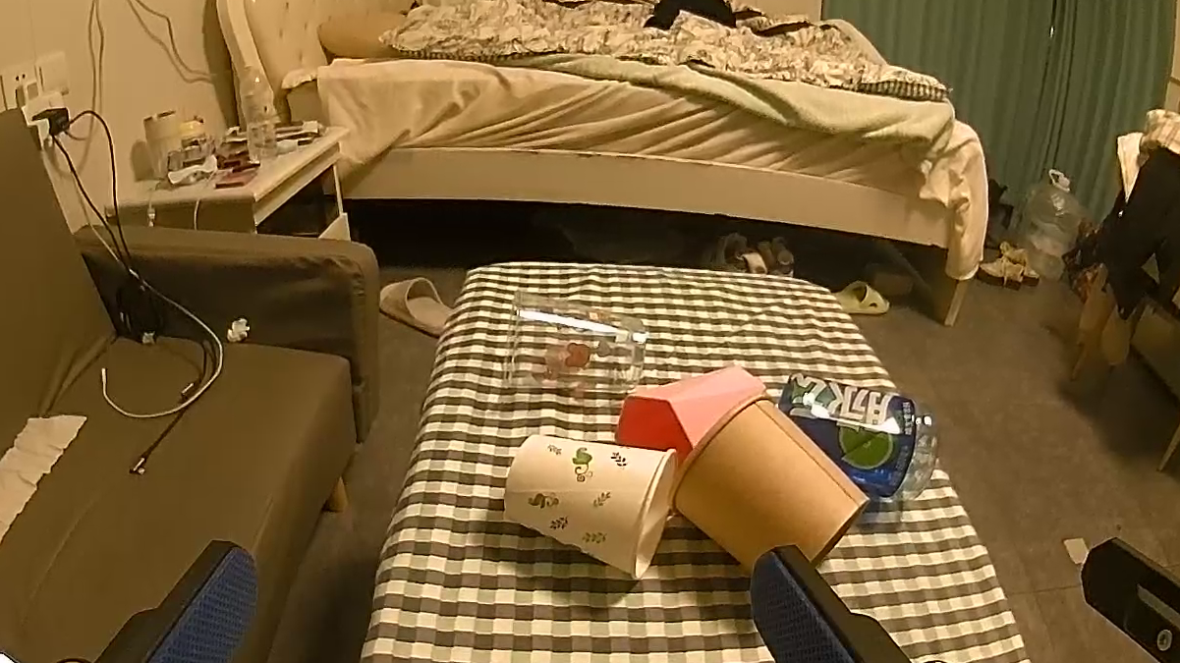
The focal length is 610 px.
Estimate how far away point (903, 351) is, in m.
1.396
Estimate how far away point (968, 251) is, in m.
1.319
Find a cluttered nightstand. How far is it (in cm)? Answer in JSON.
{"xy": [292, 193], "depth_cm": 120.1}
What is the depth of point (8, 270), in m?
0.684
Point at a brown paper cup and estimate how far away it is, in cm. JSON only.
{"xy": [757, 482], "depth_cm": 29.1}
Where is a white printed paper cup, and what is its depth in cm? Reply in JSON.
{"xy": [603, 500], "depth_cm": 29.8}
